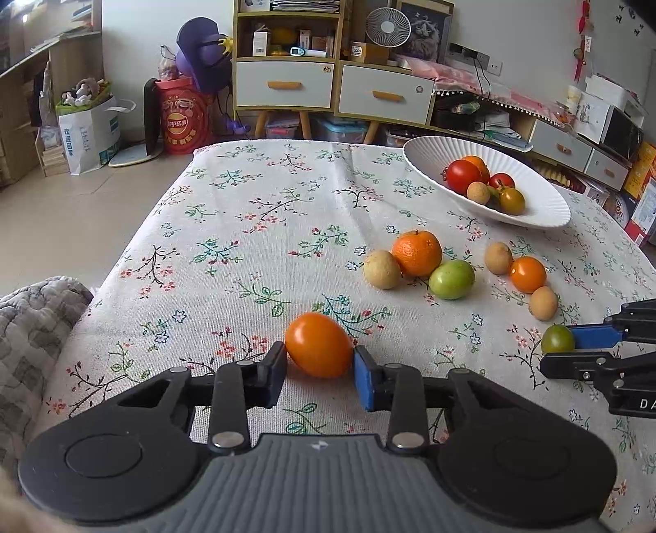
Q: Planning a pinch grasp on the smooth oval orange tomato at pixel (317,345): how wide is it?
Options: 0.021 m | 0.035 m
A: 0.035 m
Q: Which would the camera see as farther away: the smooth oval orange tomato at pixel (317,345) or the green tomato at pixel (452,280)?
Options: the smooth oval orange tomato | the green tomato
A: the green tomato
Q: I need the actual distance from the green tomato at pixel (452,280) to the smooth oval orange tomato at pixel (317,345), not the on-screen one.
Options: 0.112 m | 0.035 m | 0.199 m | 0.063 m
A: 0.112 m
